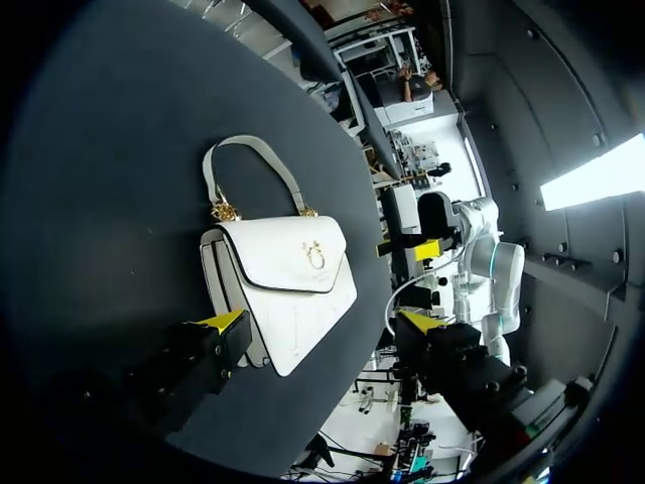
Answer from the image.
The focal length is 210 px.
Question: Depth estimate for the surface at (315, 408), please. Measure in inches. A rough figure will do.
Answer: Looks like 10 inches.

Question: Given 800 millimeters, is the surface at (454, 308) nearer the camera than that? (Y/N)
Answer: N.

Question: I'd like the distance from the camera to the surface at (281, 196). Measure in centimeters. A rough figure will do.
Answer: The camera is 30 centimeters from the surface at (281, 196).

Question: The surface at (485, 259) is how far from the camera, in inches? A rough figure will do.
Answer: It's roughly 15 inches from the lens.

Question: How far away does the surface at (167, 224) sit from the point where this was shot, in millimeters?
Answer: Close to 144 millimeters.

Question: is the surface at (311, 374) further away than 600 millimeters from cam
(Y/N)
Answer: N.

